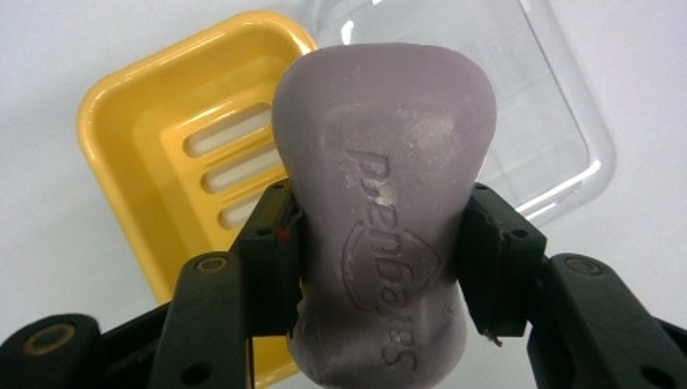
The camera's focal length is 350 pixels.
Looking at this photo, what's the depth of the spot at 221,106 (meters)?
around 0.149 meters
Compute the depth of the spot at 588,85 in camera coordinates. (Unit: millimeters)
around 163 millimeters
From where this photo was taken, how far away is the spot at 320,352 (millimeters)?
around 87 millimeters
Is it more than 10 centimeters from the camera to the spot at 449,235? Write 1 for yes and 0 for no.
0
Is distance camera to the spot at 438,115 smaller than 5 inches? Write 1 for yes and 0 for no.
1
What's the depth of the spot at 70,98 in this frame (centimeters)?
around 15.9 centimeters
